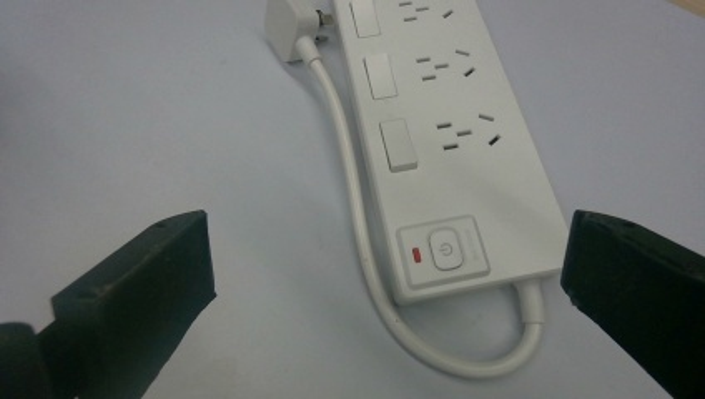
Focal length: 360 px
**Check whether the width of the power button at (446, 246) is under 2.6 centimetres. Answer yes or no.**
yes

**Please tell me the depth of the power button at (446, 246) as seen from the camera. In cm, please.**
approx. 16.5 centimetres

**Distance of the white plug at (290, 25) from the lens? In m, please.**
approx. 0.213 metres

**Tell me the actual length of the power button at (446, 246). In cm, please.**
approx. 2.0 centimetres

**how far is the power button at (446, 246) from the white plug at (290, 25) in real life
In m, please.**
approx. 0.155 metres

